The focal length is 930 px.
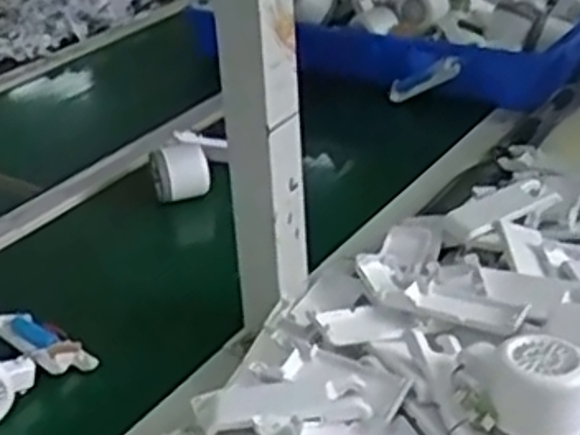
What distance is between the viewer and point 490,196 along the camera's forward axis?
32.47 inches

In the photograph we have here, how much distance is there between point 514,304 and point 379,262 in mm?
113

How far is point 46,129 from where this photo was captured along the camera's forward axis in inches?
50.85

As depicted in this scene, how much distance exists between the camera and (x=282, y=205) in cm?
68.8

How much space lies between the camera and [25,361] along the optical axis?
70.2cm

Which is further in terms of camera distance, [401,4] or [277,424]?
[401,4]

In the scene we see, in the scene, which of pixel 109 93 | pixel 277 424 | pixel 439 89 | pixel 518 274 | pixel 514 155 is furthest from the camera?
pixel 109 93

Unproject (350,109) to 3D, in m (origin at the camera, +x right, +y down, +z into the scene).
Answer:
(0.073, -0.132, 1.152)

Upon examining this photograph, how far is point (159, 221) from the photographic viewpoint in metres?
0.978

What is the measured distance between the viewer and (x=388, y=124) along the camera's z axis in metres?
1.124

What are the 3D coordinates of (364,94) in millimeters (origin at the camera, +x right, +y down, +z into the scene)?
(90, -148, 1133)

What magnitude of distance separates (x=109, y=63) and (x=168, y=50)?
10.6 centimetres

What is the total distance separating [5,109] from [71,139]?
117 mm

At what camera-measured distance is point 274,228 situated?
0.692 m

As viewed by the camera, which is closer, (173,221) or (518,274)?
(518,274)

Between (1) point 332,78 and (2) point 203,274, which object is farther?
(1) point 332,78

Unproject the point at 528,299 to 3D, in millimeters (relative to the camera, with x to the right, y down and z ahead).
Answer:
(170, 59, 679)

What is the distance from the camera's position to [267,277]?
714 millimetres

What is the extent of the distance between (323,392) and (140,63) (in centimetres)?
78.2

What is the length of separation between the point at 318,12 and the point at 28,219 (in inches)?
17.98

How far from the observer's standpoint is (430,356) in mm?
618

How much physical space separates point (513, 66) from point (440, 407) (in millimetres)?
557

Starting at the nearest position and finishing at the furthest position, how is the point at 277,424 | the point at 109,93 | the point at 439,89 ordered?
the point at 277,424, the point at 439,89, the point at 109,93
